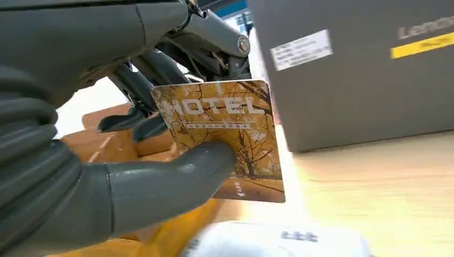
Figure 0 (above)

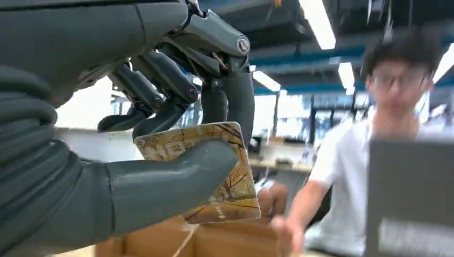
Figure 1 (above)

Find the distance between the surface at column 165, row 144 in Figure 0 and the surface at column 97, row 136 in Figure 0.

3.7 in.

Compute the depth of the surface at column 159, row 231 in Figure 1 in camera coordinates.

11.9 in.

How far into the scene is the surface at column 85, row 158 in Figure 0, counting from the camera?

12.3 in.

